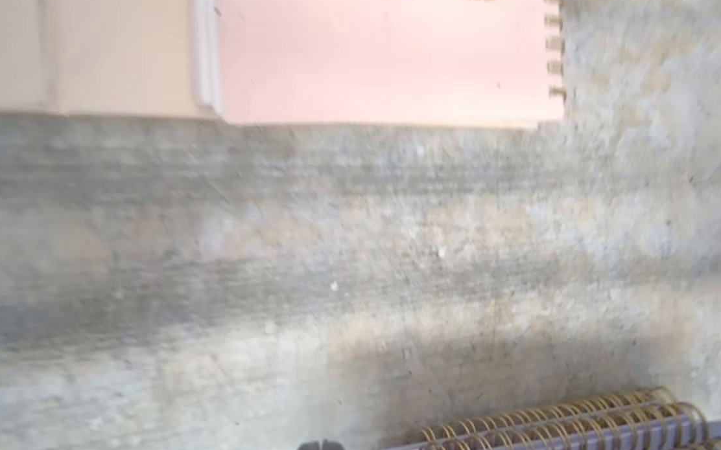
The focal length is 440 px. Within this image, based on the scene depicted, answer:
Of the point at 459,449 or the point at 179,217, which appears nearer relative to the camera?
the point at 179,217

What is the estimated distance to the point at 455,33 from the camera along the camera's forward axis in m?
0.16

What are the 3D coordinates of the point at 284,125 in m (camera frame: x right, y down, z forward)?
(-0.027, -0.032, 0.148)

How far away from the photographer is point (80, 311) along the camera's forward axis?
0.398 feet

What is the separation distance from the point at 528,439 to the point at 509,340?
35mm

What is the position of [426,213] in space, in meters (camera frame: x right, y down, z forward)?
(0.024, -0.004, 0.170)

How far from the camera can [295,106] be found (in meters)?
0.14

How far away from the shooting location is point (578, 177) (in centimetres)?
20.0

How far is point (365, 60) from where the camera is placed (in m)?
0.14

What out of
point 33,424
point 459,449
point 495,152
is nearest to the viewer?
point 33,424

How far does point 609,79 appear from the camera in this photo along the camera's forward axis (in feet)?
0.68

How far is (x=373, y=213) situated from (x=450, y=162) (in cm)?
3.8

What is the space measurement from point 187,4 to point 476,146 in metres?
0.12

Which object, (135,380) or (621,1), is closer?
(135,380)

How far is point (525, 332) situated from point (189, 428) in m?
0.14

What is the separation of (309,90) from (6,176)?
0.296 feet

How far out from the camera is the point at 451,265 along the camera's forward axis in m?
0.17

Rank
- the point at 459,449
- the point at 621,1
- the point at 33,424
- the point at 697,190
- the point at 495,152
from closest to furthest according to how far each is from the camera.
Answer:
the point at 33,424 < the point at 459,449 < the point at 495,152 < the point at 621,1 < the point at 697,190

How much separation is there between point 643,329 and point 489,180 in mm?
109

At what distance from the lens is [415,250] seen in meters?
0.17

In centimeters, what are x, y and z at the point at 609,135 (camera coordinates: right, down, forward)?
(11.2, -3.8, 20.8)

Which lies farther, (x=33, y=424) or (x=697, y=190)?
(x=697, y=190)

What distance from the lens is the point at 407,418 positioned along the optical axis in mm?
167
